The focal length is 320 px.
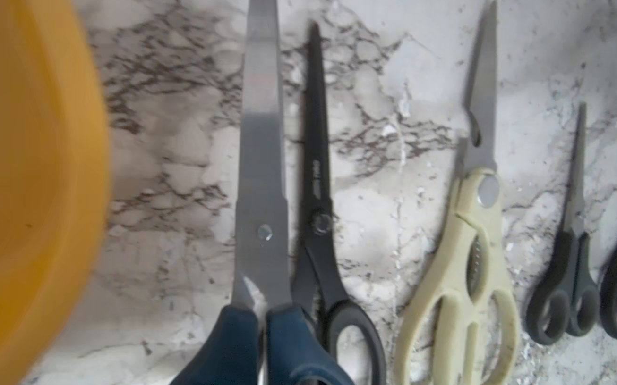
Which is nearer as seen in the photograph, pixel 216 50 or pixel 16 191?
pixel 16 191

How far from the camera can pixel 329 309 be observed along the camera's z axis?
0.138 meters

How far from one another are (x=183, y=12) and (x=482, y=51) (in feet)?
0.474

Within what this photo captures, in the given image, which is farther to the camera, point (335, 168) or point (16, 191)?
point (335, 168)

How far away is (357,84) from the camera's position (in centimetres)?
14.9

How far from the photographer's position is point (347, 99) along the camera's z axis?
5.78 inches

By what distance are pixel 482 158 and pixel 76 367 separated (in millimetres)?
199

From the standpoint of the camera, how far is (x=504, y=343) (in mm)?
198

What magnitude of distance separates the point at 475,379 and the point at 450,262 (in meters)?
0.067

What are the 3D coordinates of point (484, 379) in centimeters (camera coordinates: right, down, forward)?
(10.3, 10.5, 19.9)

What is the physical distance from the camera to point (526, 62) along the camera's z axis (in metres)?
0.199

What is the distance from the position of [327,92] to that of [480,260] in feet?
0.380

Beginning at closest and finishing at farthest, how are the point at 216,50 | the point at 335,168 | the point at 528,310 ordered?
the point at 216,50
the point at 335,168
the point at 528,310

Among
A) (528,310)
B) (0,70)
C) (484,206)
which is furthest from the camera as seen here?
(528,310)

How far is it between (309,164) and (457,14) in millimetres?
104

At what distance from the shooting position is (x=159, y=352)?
0.362 ft

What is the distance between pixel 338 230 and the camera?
0.147 metres

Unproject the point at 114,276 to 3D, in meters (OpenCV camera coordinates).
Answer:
(-0.070, 0.028, 0.102)

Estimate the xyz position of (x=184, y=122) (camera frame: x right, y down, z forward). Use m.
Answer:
(-0.046, -0.024, 0.114)

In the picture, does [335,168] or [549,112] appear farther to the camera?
[549,112]

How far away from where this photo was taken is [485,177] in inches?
6.76

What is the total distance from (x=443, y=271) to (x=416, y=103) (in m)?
0.077

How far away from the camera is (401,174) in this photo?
16.2 cm
